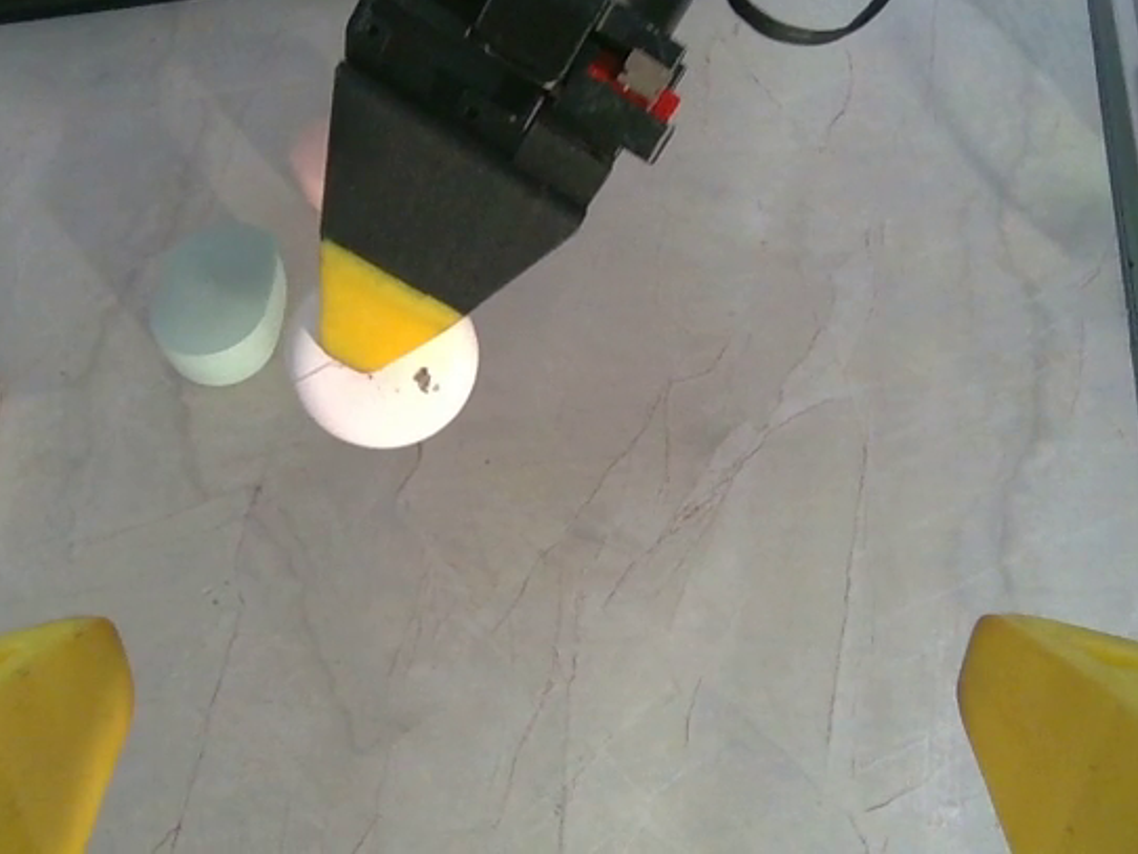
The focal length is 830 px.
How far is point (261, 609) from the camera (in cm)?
24.4
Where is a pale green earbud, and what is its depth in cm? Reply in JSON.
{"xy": [219, 305], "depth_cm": 27.7}
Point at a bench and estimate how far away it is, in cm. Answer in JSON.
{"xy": [824, 477], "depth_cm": 27.1}
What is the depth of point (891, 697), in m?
0.23
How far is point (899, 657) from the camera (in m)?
0.24
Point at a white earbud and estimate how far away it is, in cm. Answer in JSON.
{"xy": [383, 376], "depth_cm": 21.0}
